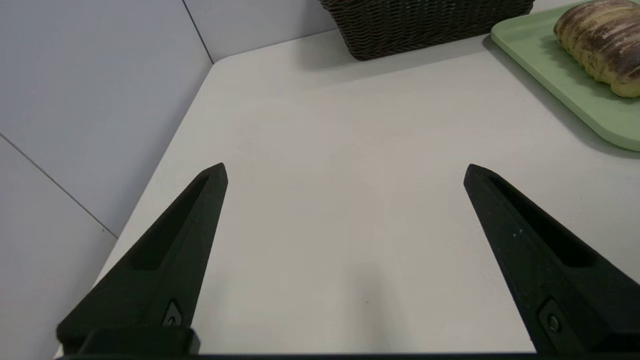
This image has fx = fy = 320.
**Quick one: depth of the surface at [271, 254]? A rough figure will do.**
25 centimeters.

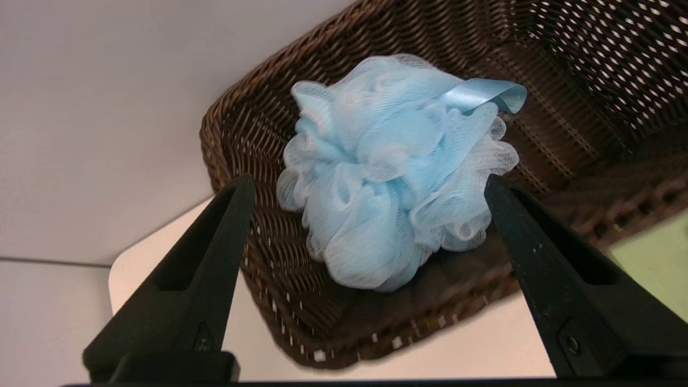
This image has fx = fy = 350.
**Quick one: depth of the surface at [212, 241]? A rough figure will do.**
9 centimeters.

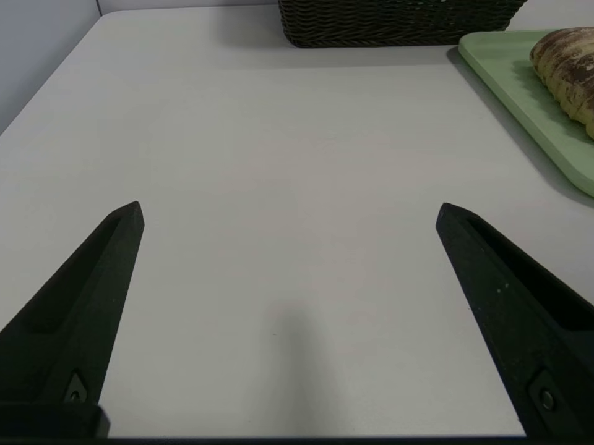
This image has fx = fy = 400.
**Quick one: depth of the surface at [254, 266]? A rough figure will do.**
22 centimeters.

